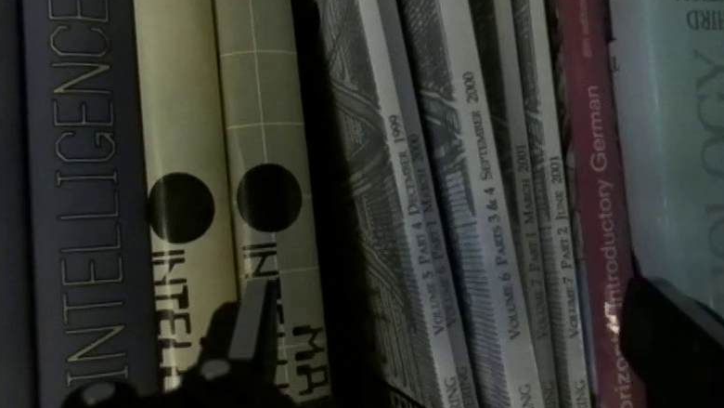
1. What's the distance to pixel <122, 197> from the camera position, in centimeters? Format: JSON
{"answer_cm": 20.4}
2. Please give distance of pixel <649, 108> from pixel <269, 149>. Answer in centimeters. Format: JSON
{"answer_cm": 11.9}
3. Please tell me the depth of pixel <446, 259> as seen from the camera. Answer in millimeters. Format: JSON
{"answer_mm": 189}
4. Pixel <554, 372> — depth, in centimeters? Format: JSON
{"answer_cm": 19.0}
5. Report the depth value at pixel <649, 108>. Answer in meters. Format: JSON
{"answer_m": 0.191}
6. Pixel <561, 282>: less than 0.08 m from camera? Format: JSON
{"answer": false}
